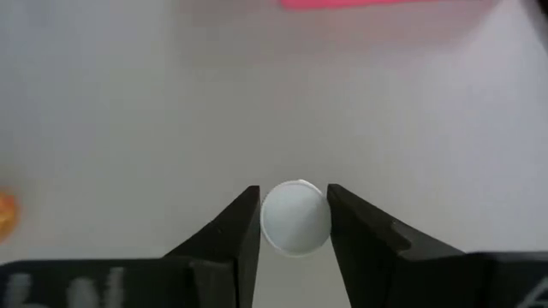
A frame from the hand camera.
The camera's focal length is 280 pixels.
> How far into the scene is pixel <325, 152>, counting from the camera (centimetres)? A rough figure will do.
~23 cm.
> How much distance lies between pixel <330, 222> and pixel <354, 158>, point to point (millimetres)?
~138 mm.
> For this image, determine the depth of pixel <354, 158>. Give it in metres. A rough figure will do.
~0.23 m.
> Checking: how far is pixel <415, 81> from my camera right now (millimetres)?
~261 mm.
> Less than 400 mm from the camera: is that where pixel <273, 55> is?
Yes.
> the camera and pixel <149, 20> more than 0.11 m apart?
Yes.
